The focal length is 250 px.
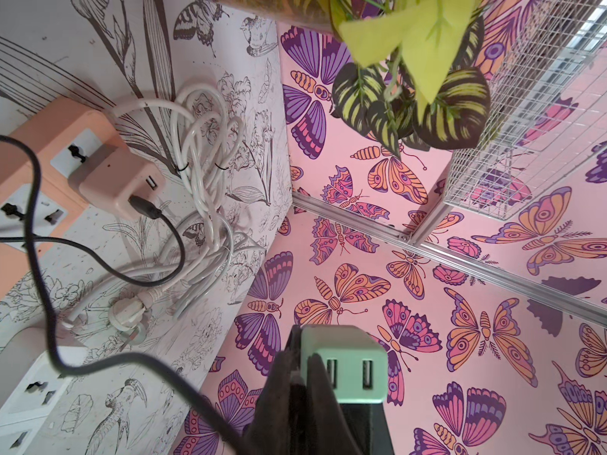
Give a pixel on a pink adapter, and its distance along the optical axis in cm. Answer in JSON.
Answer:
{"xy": [117, 185], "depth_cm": 16.7}

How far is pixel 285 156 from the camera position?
63.0 centimetres

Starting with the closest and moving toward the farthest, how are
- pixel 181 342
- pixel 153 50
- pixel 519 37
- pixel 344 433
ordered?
pixel 344 433, pixel 153 50, pixel 519 37, pixel 181 342

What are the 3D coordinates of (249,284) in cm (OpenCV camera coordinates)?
(-14.9, 14.4, 69.4)

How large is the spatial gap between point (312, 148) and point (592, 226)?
602 mm

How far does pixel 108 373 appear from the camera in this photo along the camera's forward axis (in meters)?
0.315

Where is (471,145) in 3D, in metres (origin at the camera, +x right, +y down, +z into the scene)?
(0.127, -0.059, 0.195)

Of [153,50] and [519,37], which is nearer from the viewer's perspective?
[153,50]

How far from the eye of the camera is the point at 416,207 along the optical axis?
0.680 metres

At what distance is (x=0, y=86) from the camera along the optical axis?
0.148 m

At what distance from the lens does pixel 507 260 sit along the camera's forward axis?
0.691m

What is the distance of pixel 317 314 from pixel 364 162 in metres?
0.406

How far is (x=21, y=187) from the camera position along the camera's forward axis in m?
0.150

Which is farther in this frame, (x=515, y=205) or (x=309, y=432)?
(x=515, y=205)

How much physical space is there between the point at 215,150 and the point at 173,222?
10.4 centimetres

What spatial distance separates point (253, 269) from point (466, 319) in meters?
0.595

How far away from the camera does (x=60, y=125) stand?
0.535 ft

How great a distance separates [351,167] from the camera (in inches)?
25.96
